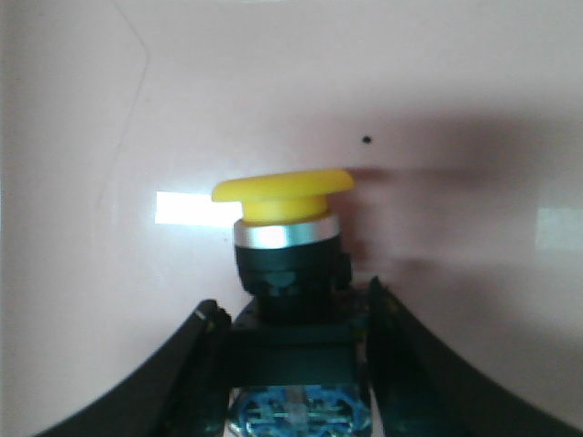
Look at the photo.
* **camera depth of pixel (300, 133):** 15.2 cm
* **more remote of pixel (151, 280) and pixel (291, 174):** Pixel (151, 280)
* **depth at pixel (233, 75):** 15.3 cm
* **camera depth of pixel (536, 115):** 14.3 cm
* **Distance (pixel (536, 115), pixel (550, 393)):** 8.9 cm
